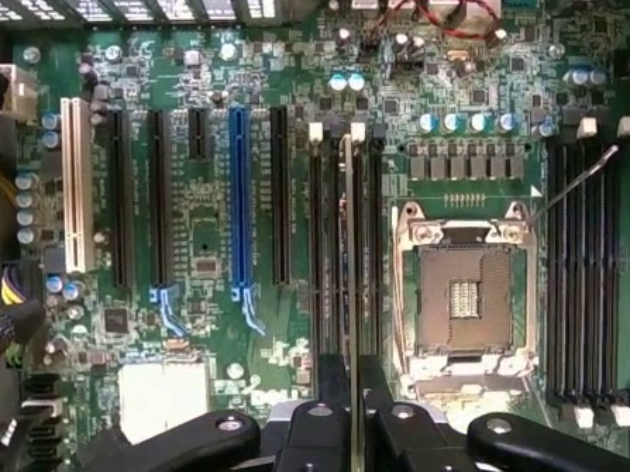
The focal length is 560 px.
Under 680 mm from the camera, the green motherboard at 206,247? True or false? true
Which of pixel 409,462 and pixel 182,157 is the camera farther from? Between pixel 182,157 and pixel 409,462, the one that lies farther from the camera is pixel 182,157.
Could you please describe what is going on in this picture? A green circuit board is seen from above, with long expansion slots on the left and an open processor socket on the right. Black gripper fingers reach in from the bottom edge, and a thin upright board stands between them over the memory slots.
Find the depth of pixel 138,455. The picture puts pixel 138,455 at a depth of 96 mm.
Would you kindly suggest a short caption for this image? Robot gripper above a computer motherboard
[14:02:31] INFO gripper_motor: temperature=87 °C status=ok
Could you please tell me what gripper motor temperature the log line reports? The log line reports a gripper motor temperature of 87 °C.
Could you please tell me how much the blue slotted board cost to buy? The photo can't tell us its price.
